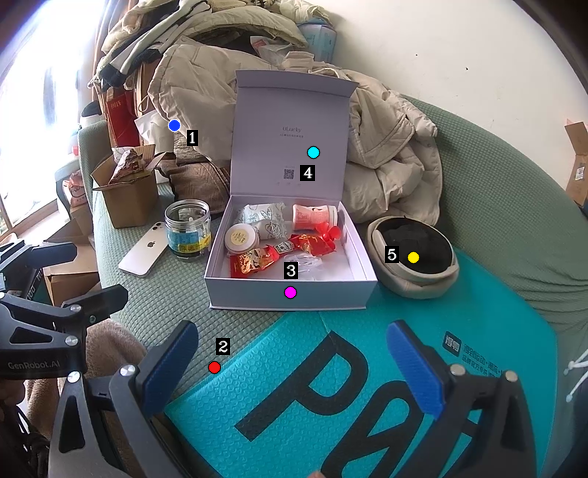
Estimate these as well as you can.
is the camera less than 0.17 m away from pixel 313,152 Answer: no
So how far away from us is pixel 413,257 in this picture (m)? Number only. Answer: 0.328
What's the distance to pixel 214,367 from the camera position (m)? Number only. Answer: 0.233
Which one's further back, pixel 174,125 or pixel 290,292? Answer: pixel 174,125
